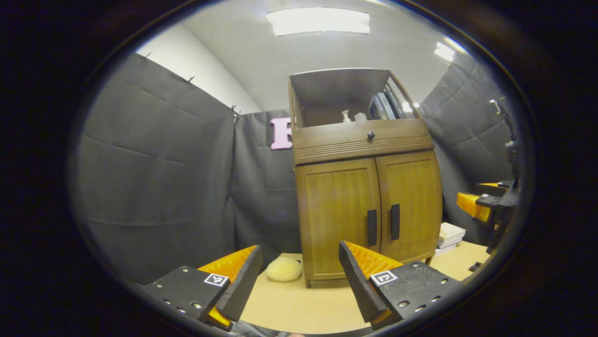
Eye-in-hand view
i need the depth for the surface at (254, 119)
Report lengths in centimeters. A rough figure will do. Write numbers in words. One hundred forty-three centimetres.
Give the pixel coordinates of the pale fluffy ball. (284, 269)
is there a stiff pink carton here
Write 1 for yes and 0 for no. 0
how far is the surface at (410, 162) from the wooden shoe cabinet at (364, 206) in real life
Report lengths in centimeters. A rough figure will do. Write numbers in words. Thirty centimetres.
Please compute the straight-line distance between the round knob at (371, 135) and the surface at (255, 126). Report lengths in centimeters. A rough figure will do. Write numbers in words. One hundred sixteen centimetres.
